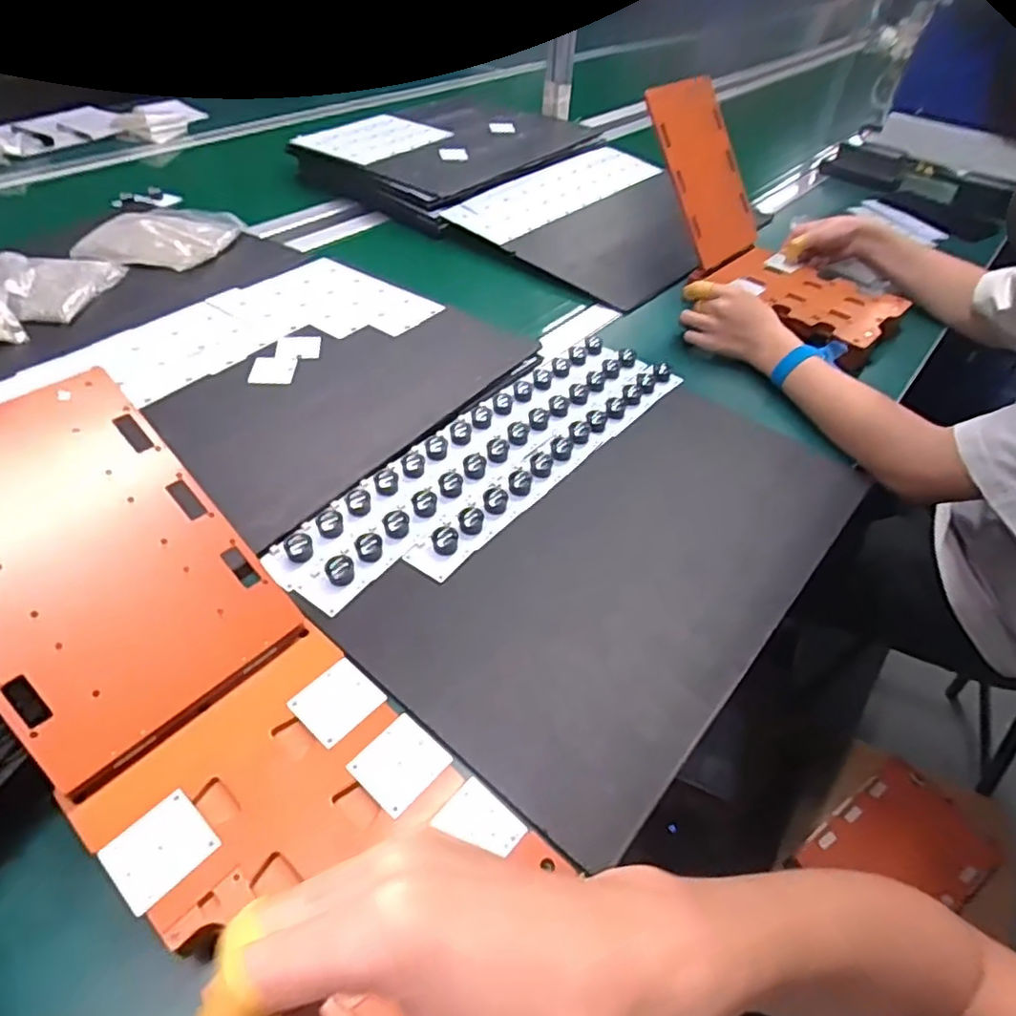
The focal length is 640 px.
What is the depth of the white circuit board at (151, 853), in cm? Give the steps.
Opposite edges: (116, 888), (204, 818)
True span ≈ 6.1 cm
Apparent span = √((204 − 116)² + (888 − 818)²) = 112 px
Depth = focal length × true span ÷ apparent span = 640 × 6.1 ÷ 112 = 34.9 cm
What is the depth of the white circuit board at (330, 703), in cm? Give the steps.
Opposite edges: (307, 729), (367, 677)
True span ≈ 5.2 cm
Apparent span = √((367 − 307)² + (729 − 677)²) = 79 px
Depth = focal length × true span ÷ apparent span = 640 × 5.2 ÷ 79 = 42.1 cm
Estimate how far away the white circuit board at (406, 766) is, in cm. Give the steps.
Opposite edges: (368, 794), (429, 734)
True span ≈ 5.2 cm
Apparent span = √((429 − 368)² + (794 − 734)²) = 86 px
Depth = focal length × true span ÷ apparent span = 640 × 5.2 ÷ 86 = 38.7 cm
